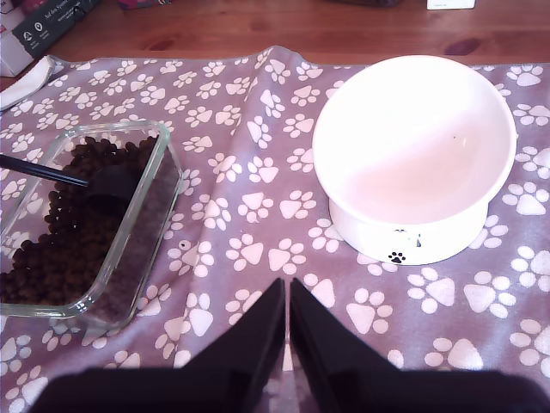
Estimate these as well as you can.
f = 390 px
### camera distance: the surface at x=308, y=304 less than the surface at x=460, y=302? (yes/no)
Yes

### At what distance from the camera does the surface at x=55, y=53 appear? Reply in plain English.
The surface at x=55, y=53 sits about 63.9 centimetres away.

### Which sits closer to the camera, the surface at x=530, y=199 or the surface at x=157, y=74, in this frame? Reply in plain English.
Closer: the surface at x=530, y=199

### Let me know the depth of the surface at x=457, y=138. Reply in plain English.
The surface at x=457, y=138 sits about 28.4 centimetres away.

